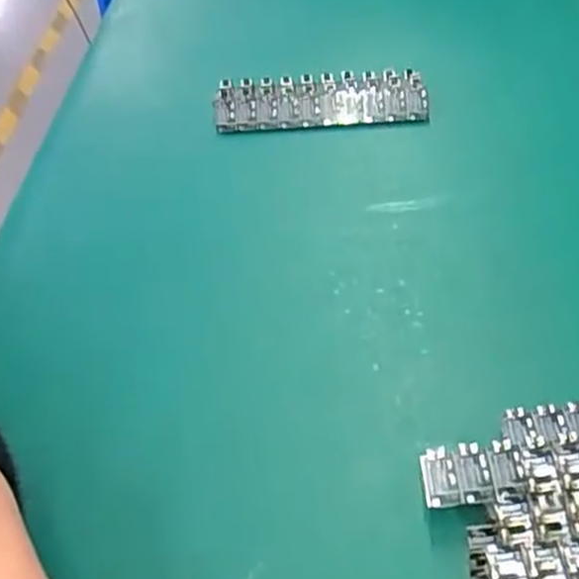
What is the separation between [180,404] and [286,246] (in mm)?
84

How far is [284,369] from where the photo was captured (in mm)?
308

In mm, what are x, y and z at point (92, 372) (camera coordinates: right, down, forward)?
(-78, 32, 321)

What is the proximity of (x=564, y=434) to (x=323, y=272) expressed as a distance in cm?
12.0

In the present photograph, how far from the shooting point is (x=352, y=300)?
12.67 inches

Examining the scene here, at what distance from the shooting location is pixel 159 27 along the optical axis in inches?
17.98

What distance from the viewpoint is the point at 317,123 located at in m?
0.393

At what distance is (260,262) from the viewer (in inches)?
13.55

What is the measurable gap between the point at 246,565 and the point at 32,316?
14.9 centimetres

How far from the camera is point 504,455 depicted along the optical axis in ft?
0.842

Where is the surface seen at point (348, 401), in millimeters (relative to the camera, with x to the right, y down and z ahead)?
(22, 41, 293)

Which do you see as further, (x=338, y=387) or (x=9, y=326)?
(x=9, y=326)

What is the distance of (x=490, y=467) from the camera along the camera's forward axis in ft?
0.836

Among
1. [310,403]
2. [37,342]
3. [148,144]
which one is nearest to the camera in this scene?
[310,403]

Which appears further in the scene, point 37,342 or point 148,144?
point 148,144

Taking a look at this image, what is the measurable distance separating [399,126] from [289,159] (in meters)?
0.058

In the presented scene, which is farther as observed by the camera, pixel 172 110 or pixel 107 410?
pixel 172 110

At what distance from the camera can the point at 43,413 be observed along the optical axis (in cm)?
30.8

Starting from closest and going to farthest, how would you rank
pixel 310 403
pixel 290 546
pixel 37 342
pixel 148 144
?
pixel 290 546, pixel 310 403, pixel 37 342, pixel 148 144

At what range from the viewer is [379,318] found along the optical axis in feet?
1.032

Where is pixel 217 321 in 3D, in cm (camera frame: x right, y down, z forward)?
(-3.0, 1.2, 32.7)

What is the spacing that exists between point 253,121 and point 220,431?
0.171 metres
